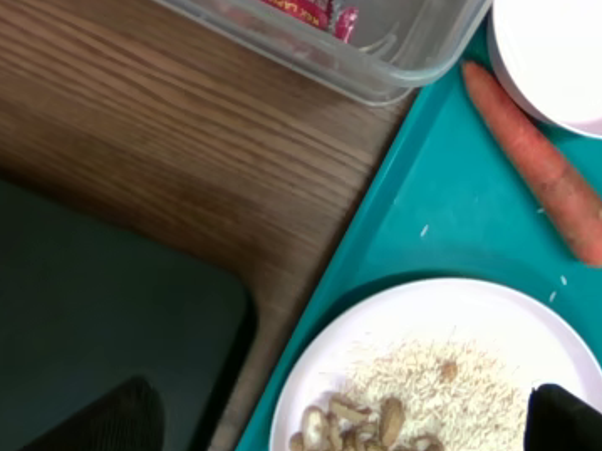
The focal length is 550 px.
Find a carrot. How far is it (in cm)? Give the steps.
Pixel: (577, 212)
Endpoints: (521, 175), (557, 150)
Span in pixels = √((557 - 521)² + (175 - 150)²) = 44 px
Physical span ≈ 2.2 cm
Distance = focal length × physical span / span in pixels = 550 × 2.2 / 44 = 27.5 cm
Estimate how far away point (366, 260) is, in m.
0.30
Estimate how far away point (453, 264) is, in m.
0.30
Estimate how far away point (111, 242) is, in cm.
28.7
